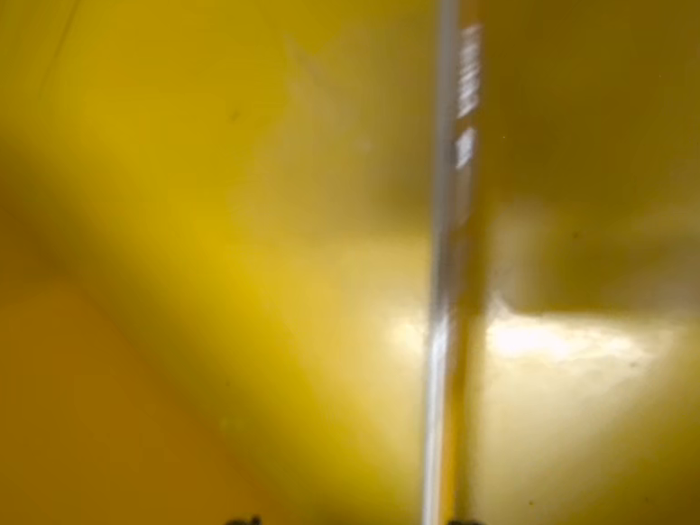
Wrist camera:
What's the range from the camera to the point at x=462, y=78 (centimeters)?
Roughly 10.6 cm.
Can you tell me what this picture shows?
It is a blurry close-up of glossy yellow surfaces with a thin shiny strip running from top to bottom, an orange area at the lower left and a bright reflection on the right.
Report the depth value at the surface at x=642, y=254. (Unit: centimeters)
Roughly 10.7 cm.
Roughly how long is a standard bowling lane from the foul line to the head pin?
About 18 metres (60 feet)
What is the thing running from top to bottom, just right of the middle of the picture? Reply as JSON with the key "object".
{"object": "a thin, shiny, clear or silvery strip with blurry white markings near the top"}
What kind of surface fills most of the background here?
A smooth, shiny yellow surface
